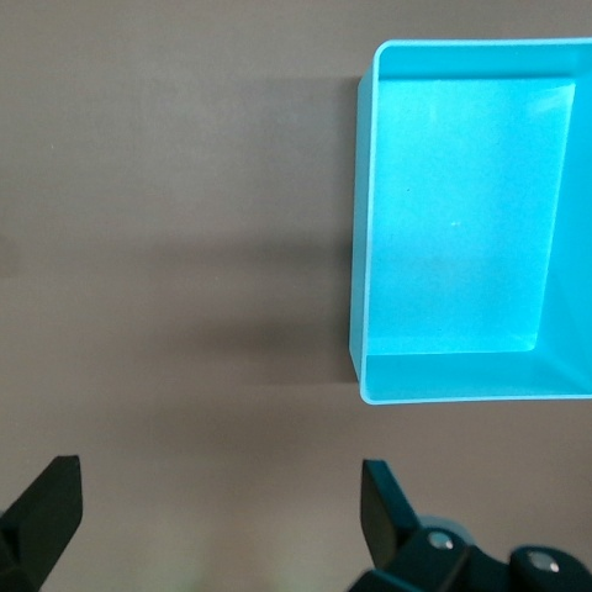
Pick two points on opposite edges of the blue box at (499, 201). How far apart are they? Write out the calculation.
Physical size ≈ 31.7 cm
Endpoints: (499, 41), (499, 398)
Size in the image = 398 − 41 = 357 px
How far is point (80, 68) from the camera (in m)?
0.469
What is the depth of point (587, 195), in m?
0.464
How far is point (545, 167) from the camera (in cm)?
49.9
